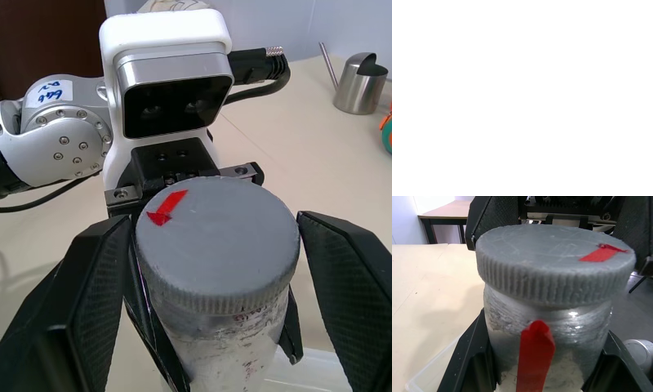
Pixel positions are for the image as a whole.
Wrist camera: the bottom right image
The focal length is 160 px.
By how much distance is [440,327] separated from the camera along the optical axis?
0.994 ft

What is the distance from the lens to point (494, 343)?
61 mm

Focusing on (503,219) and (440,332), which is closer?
(503,219)

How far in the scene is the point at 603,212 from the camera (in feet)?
0.30

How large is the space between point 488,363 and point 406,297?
1.358 feet

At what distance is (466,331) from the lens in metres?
0.07

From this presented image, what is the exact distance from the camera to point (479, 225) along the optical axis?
63 millimetres

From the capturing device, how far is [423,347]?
0.26 meters

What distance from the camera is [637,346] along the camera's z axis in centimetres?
34.8

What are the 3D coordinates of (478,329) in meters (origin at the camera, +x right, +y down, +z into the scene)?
(-0.018, 0.015, 0.068)

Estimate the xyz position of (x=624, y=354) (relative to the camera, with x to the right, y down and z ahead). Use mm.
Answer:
(39, 23, 60)

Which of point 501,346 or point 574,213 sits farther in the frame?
point 574,213

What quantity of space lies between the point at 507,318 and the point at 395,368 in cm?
27.3

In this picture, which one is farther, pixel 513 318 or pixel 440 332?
pixel 440 332

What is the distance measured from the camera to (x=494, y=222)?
2.72 inches
